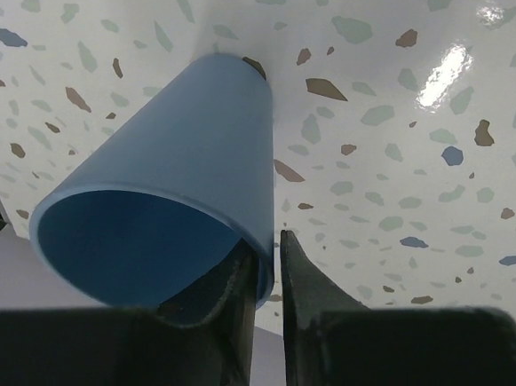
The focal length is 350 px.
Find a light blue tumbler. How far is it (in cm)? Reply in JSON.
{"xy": [154, 208], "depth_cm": 18.0}
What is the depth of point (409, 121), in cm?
20.8
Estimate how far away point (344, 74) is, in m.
0.20
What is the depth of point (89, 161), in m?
0.12
